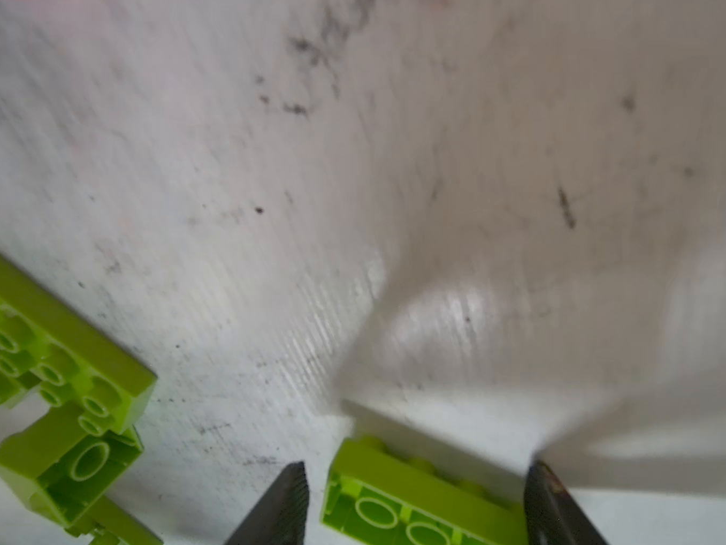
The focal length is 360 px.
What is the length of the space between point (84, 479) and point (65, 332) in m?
0.060

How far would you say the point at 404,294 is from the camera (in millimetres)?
84

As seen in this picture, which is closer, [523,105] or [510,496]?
[523,105]

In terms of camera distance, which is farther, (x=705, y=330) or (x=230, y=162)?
(x=230, y=162)

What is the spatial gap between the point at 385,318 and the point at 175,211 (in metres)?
0.058

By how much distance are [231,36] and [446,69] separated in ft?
0.137

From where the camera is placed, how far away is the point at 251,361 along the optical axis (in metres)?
0.116

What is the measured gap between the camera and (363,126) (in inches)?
2.79

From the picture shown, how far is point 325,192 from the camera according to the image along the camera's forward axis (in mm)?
80

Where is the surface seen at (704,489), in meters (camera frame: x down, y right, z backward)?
(0.051, 0.085, -0.076)

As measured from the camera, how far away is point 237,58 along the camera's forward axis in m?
0.075

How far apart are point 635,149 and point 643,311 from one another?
0.031 meters

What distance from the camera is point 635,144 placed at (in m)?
0.054

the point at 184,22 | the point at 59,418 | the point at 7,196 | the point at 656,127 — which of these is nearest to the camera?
the point at 656,127

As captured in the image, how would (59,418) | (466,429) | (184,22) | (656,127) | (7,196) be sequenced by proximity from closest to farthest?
1. (656,127)
2. (184,22)
3. (466,429)
4. (7,196)
5. (59,418)

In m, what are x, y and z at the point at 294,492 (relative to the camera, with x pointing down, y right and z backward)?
(0.051, -0.016, -0.092)

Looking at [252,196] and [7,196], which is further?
[7,196]

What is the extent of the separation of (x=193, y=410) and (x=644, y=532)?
15.1 centimetres

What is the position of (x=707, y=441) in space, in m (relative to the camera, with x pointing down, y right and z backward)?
(0.037, 0.080, -0.071)

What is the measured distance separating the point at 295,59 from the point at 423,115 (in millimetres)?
26

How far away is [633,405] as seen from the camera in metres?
0.074

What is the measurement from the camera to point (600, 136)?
0.056 m

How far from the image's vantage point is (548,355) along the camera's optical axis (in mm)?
77
